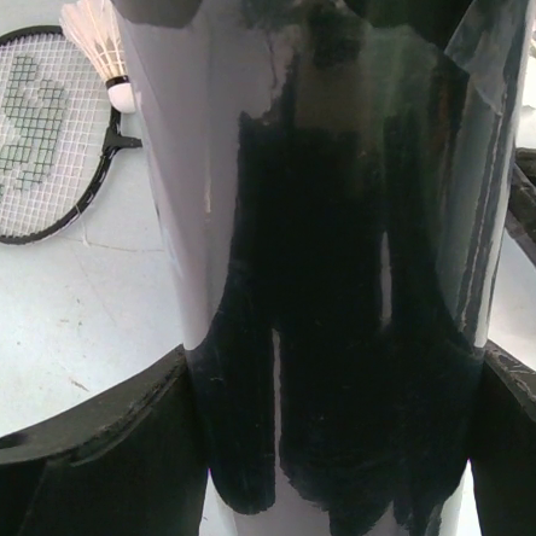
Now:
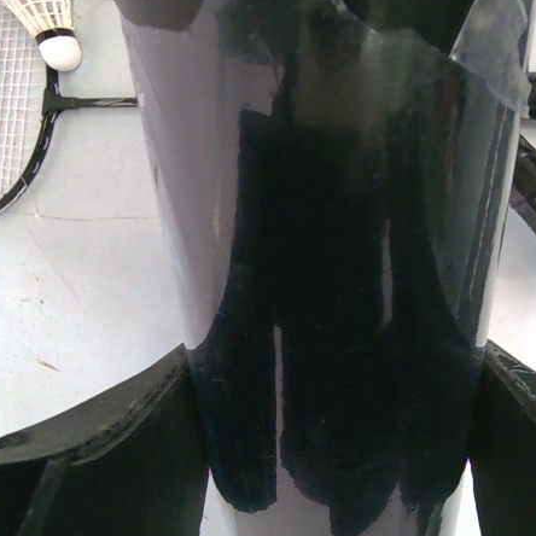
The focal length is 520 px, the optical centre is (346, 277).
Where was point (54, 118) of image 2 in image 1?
[113, 155]
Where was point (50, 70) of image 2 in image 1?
[114, 111]
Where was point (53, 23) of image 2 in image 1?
[123, 71]
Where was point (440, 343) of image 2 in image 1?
on the gripper
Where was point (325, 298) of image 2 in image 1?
moved
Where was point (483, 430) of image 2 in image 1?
on the gripper
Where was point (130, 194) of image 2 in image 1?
hidden
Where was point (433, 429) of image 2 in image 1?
on the gripper
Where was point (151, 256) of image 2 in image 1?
hidden
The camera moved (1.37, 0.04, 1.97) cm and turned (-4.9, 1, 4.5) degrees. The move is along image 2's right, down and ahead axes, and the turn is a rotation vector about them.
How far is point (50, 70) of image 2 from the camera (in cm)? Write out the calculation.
In image 1: (114, 111)
Lens distortion: small
Corrected for the turn = (114, 111) rotated by (4.9, -1, -4.5) degrees = (81, 79)
Disparity in x = 81 - 50 = 31 px
Pixels from centre = 81 - 346 = -265 px
Depth = (focal length * move right - pixels from centre * move ahead) / disparity = (520 * 1.37 - (-265) * 1.97) / 31 = (712.4 - (-522.05)) / 31 = 1234.45 / 31 = 39.8 cm
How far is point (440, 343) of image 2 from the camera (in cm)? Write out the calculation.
In image 1: it moves with the camera, so can't triangulate
Depth: about 9.4 cm
